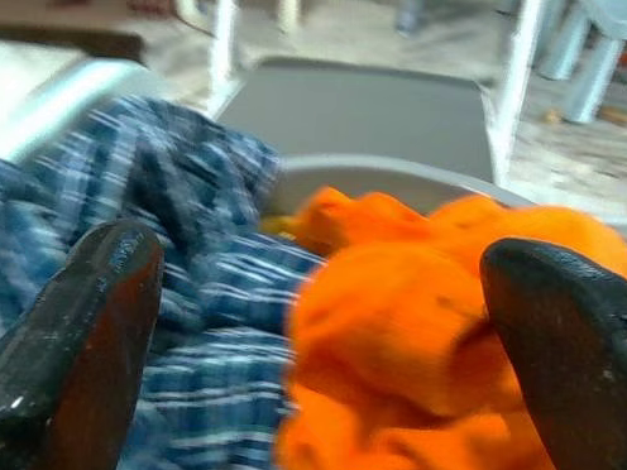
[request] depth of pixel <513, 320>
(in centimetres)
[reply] About 9.5 cm.
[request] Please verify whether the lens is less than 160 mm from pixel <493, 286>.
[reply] Yes.
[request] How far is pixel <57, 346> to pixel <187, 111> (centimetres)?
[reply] About 27.9 cm.
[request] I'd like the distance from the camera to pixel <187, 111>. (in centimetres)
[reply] About 32.0 cm.
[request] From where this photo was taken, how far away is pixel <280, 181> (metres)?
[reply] About 0.338 m.
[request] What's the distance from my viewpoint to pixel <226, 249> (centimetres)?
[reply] About 25.7 cm.
